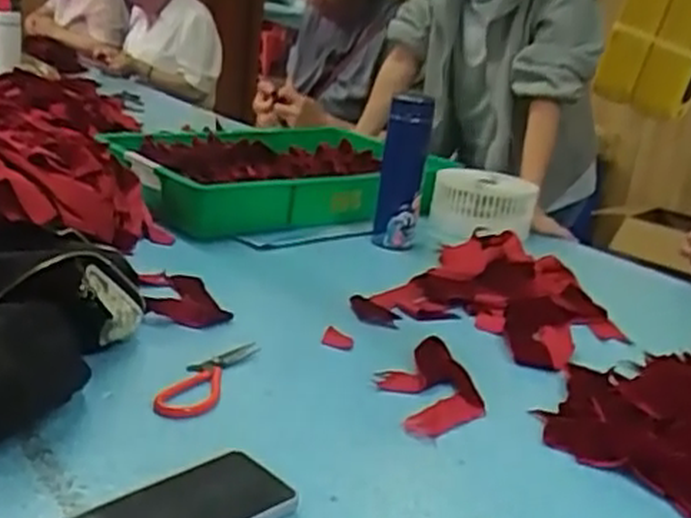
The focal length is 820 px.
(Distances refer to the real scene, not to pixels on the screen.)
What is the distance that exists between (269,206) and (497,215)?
373mm

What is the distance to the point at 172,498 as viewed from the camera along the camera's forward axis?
572mm

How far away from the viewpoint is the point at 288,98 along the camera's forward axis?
1705mm

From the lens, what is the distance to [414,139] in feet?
3.741

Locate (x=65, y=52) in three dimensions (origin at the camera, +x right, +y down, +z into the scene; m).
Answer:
(-0.886, -0.654, 2.526)

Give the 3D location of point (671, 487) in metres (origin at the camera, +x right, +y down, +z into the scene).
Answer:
(0.263, 0.185, 0.684)

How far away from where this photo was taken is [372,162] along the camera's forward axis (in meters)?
1.462

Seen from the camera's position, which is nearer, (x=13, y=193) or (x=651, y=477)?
(x=651, y=477)

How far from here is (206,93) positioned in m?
2.347

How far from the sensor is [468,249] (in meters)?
1.100

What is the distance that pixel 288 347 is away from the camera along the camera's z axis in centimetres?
85.9

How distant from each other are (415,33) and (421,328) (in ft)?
2.412

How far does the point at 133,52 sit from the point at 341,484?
1975 millimetres

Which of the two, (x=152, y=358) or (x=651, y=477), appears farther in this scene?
(x=152, y=358)

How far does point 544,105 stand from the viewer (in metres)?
1.350

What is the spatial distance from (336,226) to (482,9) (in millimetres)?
474

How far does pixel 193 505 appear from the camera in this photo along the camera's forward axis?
1.858 feet

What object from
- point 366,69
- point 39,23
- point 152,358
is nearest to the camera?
point 152,358

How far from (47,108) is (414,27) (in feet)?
2.276

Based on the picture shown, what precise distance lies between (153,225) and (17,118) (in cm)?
56.0

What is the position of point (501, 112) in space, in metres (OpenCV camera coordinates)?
(0.271, -0.256, 1.457)

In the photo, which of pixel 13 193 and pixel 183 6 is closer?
pixel 13 193

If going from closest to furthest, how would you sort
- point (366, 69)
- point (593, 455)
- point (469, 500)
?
point (469, 500), point (593, 455), point (366, 69)
